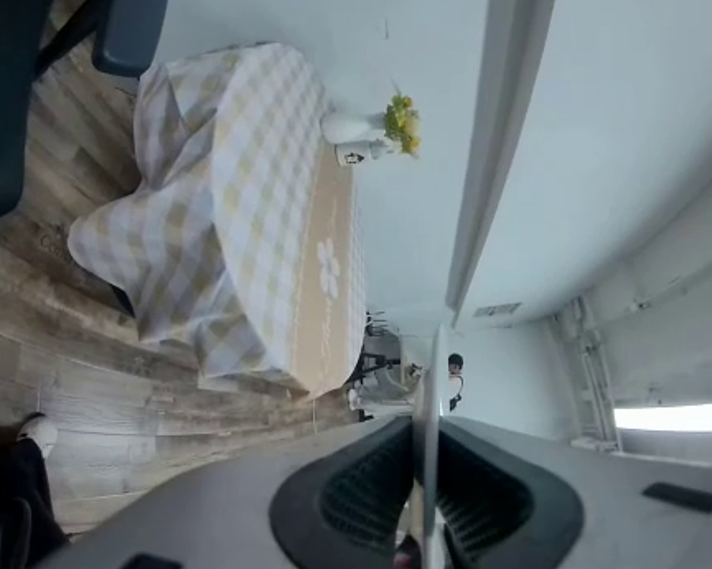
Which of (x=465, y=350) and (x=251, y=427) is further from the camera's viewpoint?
(x=465, y=350)

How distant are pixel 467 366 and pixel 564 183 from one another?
2.70m

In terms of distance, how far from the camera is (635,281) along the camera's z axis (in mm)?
1345

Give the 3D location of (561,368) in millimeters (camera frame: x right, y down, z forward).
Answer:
(2730, 1170, 2550)

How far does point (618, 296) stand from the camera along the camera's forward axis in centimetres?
156.9

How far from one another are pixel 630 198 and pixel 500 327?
251.4cm

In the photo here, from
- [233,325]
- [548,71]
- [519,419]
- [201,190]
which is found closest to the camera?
[201,190]

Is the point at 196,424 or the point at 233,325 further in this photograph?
the point at 196,424

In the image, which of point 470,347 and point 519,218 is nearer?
point 519,218

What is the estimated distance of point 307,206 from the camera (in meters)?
0.63

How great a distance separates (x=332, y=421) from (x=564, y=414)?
297.0 cm

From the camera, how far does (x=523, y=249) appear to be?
1.49 meters

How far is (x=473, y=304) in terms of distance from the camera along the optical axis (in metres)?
2.40

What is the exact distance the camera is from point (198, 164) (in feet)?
1.04

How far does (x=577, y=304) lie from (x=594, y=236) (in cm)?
148.6

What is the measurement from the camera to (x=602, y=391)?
6.058 ft

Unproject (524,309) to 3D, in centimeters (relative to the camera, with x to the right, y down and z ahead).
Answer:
(201.8, 30.0, 254.9)

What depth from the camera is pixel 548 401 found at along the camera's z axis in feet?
8.08

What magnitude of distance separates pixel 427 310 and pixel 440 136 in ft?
7.28

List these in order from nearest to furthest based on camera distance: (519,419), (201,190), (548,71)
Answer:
(201,190) < (548,71) < (519,419)

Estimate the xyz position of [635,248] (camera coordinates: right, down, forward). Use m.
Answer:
(2.308, -0.339, 1.278)

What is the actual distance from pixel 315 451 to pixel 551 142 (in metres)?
1.26

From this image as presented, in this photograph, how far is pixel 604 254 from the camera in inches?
56.16
